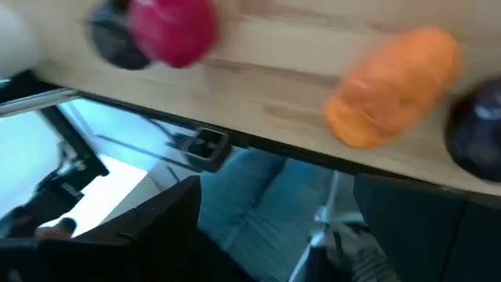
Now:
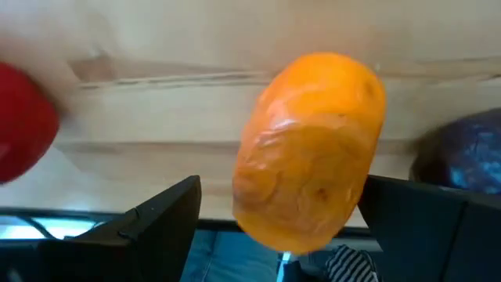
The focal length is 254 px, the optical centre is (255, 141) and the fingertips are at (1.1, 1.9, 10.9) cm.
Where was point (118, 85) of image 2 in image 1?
[264, 20]
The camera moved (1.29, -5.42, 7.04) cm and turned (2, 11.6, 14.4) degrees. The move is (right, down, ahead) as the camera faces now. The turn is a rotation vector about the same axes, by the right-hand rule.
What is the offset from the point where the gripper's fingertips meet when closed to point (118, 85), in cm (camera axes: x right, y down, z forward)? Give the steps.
In image 1: (264, 20)
Lens distortion: small
Corrected for the turn = (264, 20) rotated by (-2, -11.6, -14.4) degrees = (183, 36)
Parallax in x = 183 - 118 = 65 px
Pixels from centre = 183 - 255 = -72 px
Depth = (focal length · move right - pixels from centre · move ahead) / parallax = (254 · 1.29 - (-72) · 7.04) / 65 = (327.66 - (-506.88)) / 65 = 834.54 / 65 = 12.8 cm
Right of the camera = (x - centre x) · depth / focal length = (118 - 255) · 12.8 / 254 = -6.9 cm
Down from the camera = (y - centre y) · depth / focal length = (85 - 141) · 12.8 / 254 = -2.8 cm
Offset = (right, down, depth) - fingertips = (-6.9, -2.8, 12.8) - (1.1, 1.9, 10.9) = (-8.0, -4.7, 1.9) cm
Between the fingers? no
